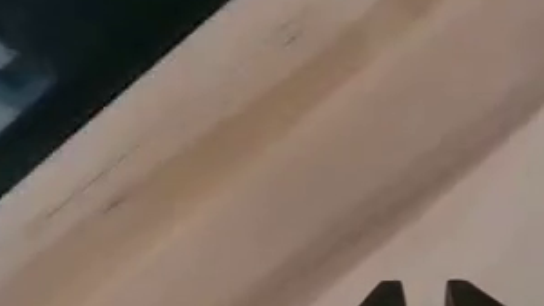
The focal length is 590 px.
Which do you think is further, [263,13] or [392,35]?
[263,13]

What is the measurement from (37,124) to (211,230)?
0.077m

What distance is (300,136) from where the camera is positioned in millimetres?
165

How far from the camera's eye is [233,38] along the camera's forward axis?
0.187m

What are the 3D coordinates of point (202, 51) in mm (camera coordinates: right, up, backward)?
(-20, 31, -190)

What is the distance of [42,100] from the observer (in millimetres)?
210

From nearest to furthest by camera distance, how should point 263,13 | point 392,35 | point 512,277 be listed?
point 512,277
point 392,35
point 263,13

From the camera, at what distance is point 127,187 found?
7.21 inches

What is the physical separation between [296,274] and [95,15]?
11.8 cm

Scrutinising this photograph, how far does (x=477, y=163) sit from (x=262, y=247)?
0.060 m

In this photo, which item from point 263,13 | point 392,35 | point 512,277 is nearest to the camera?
point 512,277

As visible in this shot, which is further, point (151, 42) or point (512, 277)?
point (151, 42)

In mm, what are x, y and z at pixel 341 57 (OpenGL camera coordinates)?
(20, 27, -169)

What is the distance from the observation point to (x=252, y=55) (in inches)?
7.15

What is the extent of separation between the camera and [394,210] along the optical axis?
146 mm

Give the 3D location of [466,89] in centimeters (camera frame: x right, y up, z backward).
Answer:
(5.1, 1.7, -14.9)

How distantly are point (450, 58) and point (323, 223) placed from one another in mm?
56

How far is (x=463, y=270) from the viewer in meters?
0.134

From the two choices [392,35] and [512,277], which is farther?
[392,35]

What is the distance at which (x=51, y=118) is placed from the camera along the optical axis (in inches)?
8.07

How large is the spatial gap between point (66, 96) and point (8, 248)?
0.051m

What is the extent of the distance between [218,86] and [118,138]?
3.5cm

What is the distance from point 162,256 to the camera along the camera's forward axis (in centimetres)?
17.0
